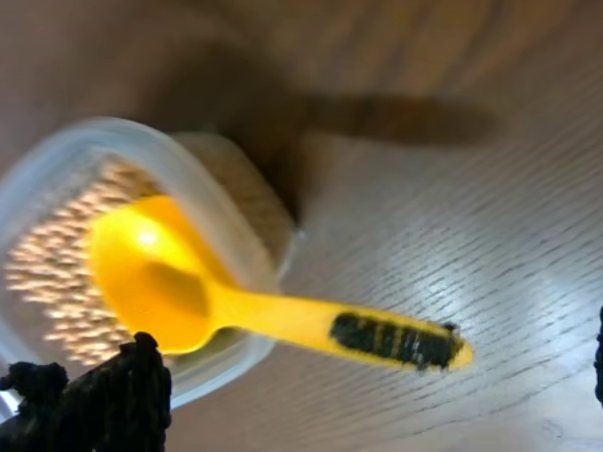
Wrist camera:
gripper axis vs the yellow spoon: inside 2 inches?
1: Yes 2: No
2
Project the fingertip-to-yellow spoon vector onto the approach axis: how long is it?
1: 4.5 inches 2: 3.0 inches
2
